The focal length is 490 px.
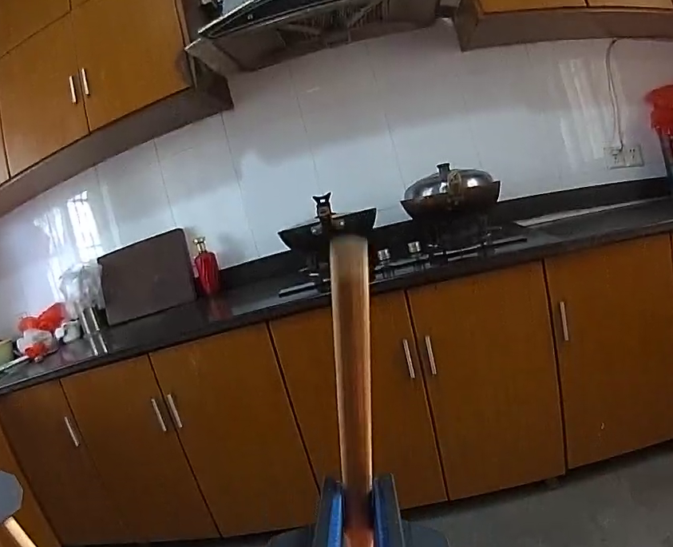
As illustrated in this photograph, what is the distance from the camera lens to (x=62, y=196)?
1.931 meters

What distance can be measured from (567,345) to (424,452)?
0.506 m

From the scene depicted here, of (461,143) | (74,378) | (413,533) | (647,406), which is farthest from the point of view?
(461,143)

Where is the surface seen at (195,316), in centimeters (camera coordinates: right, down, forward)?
(-44.4, 12.5, 150.9)

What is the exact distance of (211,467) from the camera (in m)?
1.383

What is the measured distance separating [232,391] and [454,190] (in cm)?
85.4

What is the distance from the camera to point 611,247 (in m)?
1.188

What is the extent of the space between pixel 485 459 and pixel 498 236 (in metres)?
0.666

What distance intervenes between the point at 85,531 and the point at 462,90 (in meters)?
2.158

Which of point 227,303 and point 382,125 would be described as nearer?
point 227,303

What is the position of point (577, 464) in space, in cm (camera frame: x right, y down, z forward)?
(73.7, 55.5, 129.0)

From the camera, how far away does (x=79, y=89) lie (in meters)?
1.472

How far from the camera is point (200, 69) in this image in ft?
4.939

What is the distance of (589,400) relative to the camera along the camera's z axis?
1252 millimetres

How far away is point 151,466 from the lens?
1.403 m

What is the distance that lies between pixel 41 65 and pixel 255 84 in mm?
831

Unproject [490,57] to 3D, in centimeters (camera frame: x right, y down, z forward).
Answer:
(56.0, -84.2, 168.5)

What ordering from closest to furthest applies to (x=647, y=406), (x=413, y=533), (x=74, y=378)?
(x=413, y=533) < (x=647, y=406) < (x=74, y=378)

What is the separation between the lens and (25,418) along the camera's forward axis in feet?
4.739

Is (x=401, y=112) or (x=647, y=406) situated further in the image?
(x=401, y=112)

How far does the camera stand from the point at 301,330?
4.278 ft

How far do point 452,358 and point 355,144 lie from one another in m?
0.893

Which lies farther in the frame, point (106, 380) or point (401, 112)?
point (401, 112)
